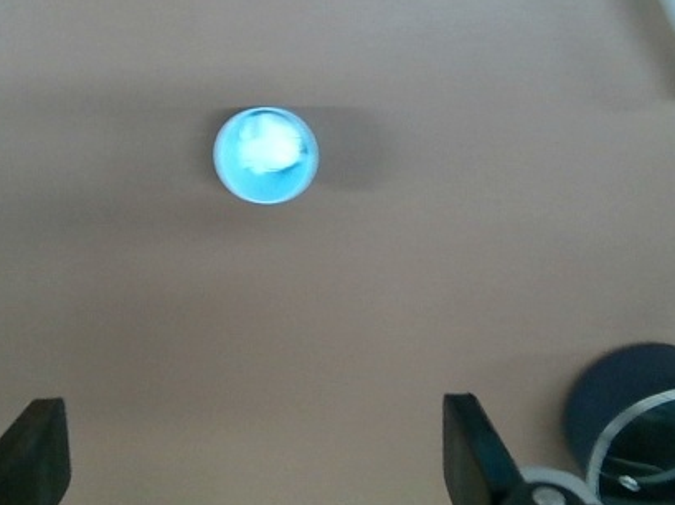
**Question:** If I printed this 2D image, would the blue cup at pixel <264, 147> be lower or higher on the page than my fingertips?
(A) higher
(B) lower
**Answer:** (A) higher

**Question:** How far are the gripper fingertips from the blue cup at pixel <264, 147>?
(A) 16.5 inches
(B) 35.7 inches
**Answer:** (A) 16.5 inches

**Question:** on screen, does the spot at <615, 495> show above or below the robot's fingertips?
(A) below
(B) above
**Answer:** (A) below

